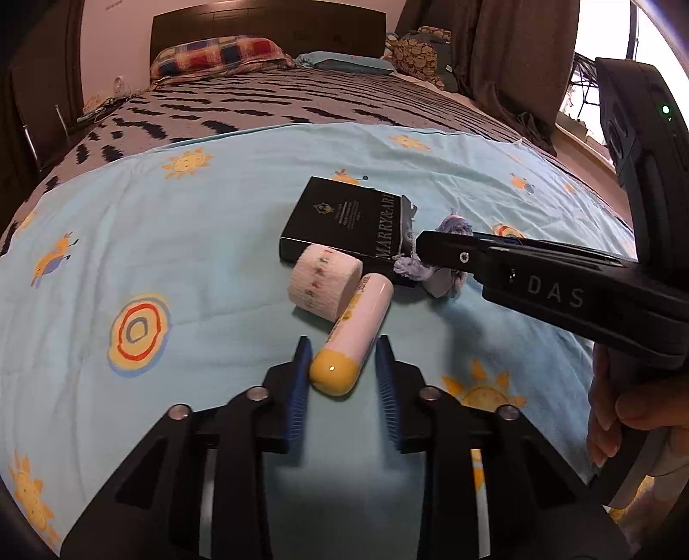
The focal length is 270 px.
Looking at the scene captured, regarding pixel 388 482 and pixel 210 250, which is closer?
pixel 388 482

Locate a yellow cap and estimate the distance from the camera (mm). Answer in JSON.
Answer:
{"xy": [335, 371], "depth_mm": 103}

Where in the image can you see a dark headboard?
(267, 21)

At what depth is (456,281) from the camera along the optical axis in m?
0.14

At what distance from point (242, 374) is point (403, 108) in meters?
0.62

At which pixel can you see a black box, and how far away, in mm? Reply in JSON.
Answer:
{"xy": [349, 224], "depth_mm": 160}

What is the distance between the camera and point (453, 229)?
14.1 centimetres

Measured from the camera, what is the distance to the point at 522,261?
0.225ft

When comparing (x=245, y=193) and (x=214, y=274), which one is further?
(x=245, y=193)

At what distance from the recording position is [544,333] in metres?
0.14

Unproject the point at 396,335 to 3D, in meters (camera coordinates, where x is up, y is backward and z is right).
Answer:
(-0.030, -0.134, 0.027)

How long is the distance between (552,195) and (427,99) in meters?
0.70

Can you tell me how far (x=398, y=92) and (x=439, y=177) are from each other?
0.74 m

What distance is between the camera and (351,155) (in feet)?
0.90

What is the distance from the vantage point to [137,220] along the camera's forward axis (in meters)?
0.17

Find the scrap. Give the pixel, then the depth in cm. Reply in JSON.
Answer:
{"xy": [443, 275], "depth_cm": 14.1}

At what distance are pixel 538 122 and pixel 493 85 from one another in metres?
0.29

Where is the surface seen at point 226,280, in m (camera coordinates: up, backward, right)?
(-0.002, -0.143, -0.069)

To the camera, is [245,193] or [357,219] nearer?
[357,219]

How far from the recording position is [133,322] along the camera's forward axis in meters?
0.11

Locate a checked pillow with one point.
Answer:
(219, 54)

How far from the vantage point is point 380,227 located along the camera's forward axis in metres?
0.16

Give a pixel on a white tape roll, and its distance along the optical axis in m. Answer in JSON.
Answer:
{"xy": [323, 282], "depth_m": 0.119}
